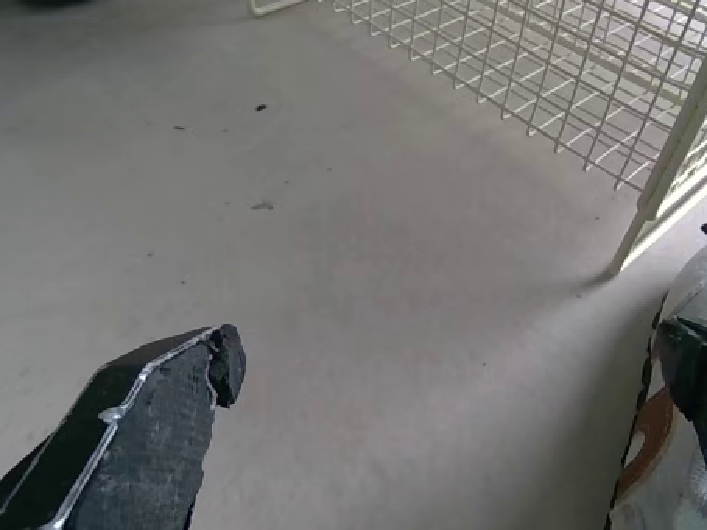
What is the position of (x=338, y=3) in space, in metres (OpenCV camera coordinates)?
(-0.008, -0.139, 0.327)

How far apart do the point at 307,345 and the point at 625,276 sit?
11.4 cm

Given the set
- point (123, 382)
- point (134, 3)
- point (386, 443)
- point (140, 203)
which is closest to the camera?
point (123, 382)

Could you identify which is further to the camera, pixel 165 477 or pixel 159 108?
pixel 159 108

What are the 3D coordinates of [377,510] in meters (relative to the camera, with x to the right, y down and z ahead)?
(0.006, 0.066, 0.161)

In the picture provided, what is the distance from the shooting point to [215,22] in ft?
1.063

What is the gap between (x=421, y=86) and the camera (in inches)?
11.15

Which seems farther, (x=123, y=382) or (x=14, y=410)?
(x=14, y=410)

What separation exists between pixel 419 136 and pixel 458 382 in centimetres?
11.8

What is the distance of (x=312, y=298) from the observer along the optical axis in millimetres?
208

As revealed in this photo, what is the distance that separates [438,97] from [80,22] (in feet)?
0.636

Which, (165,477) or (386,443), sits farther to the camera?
(386,443)

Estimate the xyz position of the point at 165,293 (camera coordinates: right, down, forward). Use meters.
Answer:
(-0.064, 0.010, 0.210)

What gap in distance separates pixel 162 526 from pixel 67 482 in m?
0.018

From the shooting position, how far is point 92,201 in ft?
0.785

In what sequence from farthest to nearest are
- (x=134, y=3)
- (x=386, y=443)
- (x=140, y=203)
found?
(x=134, y=3) > (x=140, y=203) > (x=386, y=443)

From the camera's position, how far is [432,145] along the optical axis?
0.256 meters

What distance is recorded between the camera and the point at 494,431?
0.174m

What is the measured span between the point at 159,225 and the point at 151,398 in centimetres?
16.4

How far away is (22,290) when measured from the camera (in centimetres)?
21.2

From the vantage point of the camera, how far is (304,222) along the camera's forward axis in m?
0.230

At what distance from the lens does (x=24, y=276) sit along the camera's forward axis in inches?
8.50

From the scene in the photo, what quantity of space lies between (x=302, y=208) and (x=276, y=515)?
0.115m
